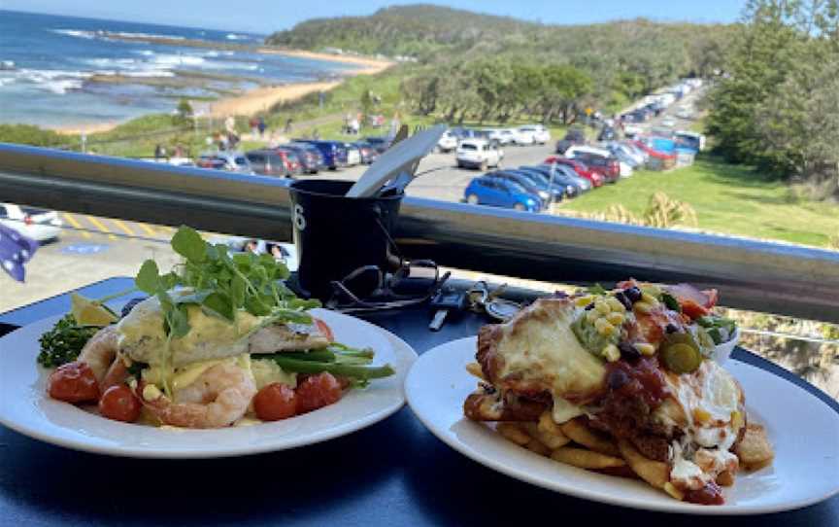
### What's the actual width across the black cup at (339, 233)? Measure in mm. Return JSON.
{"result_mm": 123}

### What width must the gripper clear to close on the green bean at (332, 368)? Measure in mm. Return JSON.
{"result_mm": 8}

### How long do you think the microgreen garnish at (219, 284) is? Measure in mm. Return JSON.
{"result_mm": 135}

